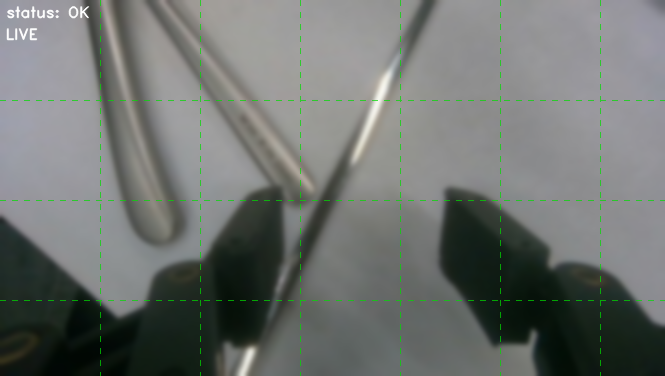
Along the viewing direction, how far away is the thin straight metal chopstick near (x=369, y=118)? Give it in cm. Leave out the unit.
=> 12.5
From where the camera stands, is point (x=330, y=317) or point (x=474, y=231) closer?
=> point (x=474, y=231)
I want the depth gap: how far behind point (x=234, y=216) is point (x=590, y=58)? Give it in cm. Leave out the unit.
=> 4.3
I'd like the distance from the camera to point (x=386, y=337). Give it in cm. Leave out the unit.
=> 12.5
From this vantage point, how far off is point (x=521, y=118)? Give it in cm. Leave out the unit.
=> 12.4
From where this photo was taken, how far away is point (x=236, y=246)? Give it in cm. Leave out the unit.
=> 6.9
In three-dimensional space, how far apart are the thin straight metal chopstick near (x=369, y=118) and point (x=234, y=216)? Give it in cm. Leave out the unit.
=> 6.6
